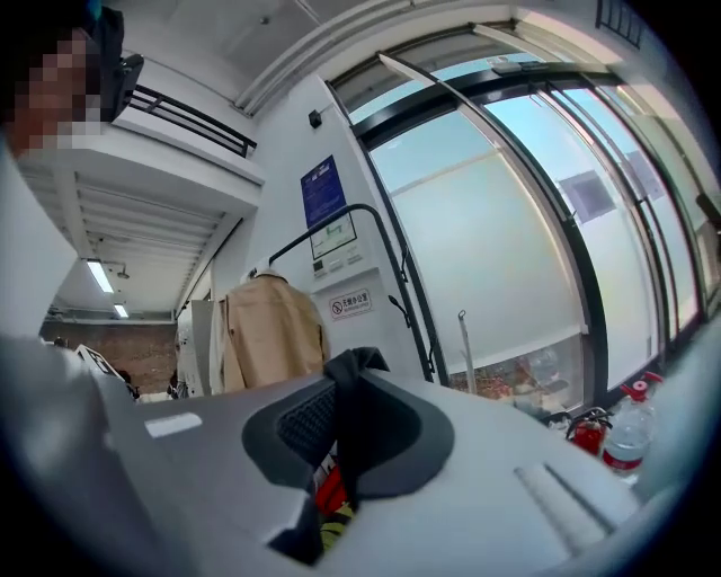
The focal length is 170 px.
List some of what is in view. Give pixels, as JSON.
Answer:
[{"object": "dark strap", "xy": [355, 366]}]

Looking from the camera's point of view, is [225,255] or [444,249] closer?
[444,249]

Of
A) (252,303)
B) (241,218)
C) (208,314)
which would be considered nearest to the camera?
(252,303)

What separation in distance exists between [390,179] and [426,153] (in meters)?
0.36

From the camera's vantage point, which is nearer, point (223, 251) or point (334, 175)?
point (334, 175)

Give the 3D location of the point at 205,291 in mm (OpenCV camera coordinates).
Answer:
(-3015, 118, 2698)

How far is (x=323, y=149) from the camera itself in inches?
41.59

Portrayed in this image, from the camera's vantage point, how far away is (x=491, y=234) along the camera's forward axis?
2.794 ft

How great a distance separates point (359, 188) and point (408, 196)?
44.8cm

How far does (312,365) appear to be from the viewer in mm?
796

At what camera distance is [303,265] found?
1030 millimetres

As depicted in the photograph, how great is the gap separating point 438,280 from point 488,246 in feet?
1.21

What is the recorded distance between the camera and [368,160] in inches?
46.32

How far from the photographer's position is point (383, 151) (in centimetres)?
125.2

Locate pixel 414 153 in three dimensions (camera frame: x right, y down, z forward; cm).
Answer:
(44.1, -104.7, 112.4)

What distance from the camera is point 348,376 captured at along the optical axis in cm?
9.2

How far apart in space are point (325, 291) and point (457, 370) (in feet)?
3.05

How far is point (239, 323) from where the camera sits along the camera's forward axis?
62.2 cm
